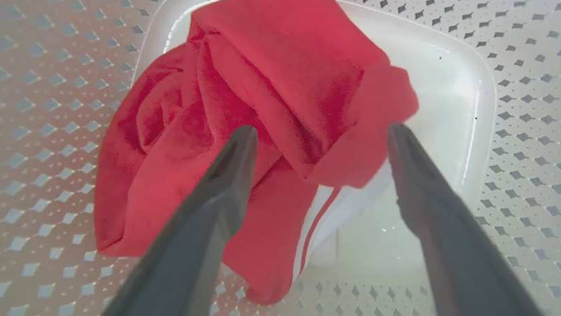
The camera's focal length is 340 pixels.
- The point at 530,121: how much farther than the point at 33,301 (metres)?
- 0.040 m
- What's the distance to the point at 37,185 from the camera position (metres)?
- 0.171 m
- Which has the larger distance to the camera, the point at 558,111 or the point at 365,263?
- the point at 365,263
